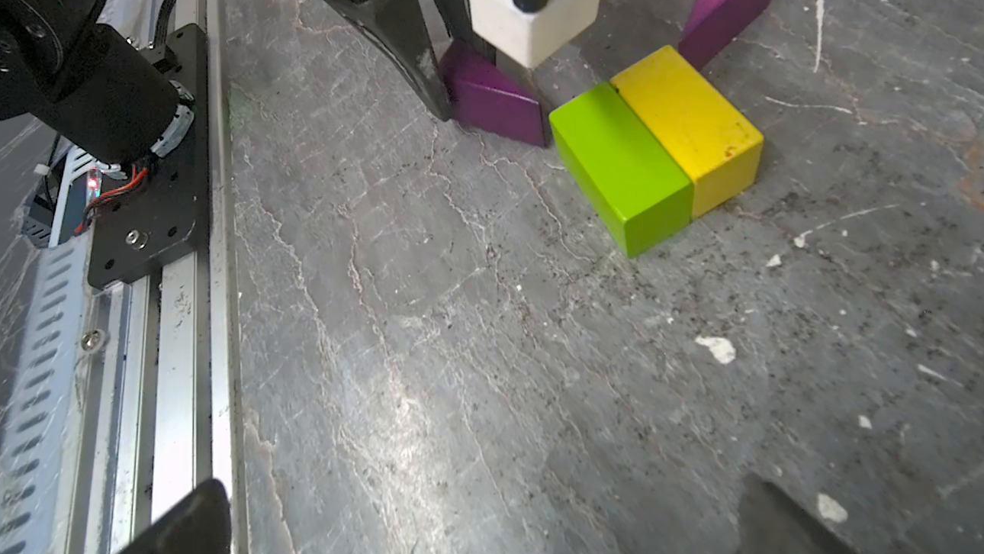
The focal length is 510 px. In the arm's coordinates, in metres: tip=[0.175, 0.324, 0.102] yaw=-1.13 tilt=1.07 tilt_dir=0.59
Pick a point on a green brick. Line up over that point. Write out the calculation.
Green brick: pixel (635, 185)
Where the gripper would land: (569, 536)
Error right in the image ≈ 0.036 m
Error up in the image ≈ 0.102 m
Image right, in the arm's axes = (cos(yaw), sin(yaw)) = (cos(-1.13), sin(-1.13)) = (0.427, -0.904)
Image up, in the arm's axes = (-sin(yaw), cos(yaw)) = (0.904, 0.427)
Move = error right × image right + error up × image up = 0.036 × (0.427, -0.904) + 0.102 × (0.904, 0.427) = (0.108, 0.011) m
Target = tip + move = (0.175, 0.324) + (0.108, 0.011) = (0.283, 0.335) m
Length of the move = √(0.108² + 0.011²) = 0.109 m
Lined up to begin with (within 0.02 m)? 0.109 ≥ 0.02, so no
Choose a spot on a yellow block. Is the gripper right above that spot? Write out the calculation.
Yellow block: pixel (706, 134)
Where the gripper would land: (569, 536)
Error right in the image ≈ 0.064 m
Error up in the image ≈ 0.118 m
Image right, in the arm's axes = (cos(yaw), sin(yaw)) = (cos(-1.13), sin(-1.13)) = (0.427, -0.904)
Image up, in the arm's axes = (-sin(yaw), cos(yaw)) = (0.904, 0.427)
Move = error right × image right + error up × image up = 0.064 × (0.427, -0.904) + 0.118 × (0.904, 0.427) = (0.134, -0.007) m
Target = tip + move = (0.175, 0.324) + (0.134, -0.007) = (0.309, 0.317) m
Length of the move = √(0.134² + (-0.007)²) = 0.134 m
Lined up (within 0.02 m)? 0.134 ≥ 0.02, so no
